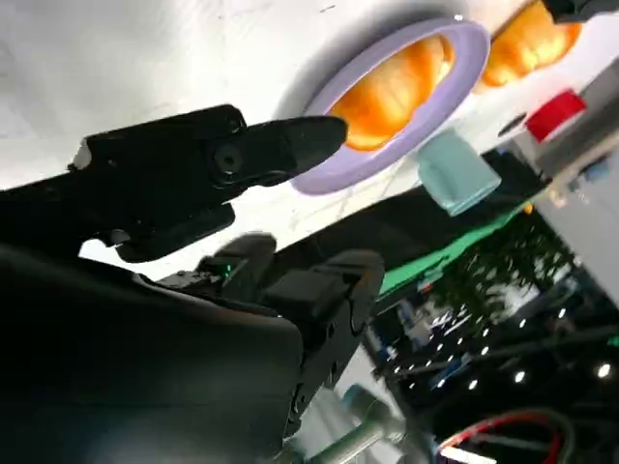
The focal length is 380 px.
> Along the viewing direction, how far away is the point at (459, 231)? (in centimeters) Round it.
96 cm
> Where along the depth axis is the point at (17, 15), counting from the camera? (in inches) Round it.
5 in
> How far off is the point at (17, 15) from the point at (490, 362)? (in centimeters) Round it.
539 cm
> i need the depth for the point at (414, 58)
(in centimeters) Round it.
26 cm
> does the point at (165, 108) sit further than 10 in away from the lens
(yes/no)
No
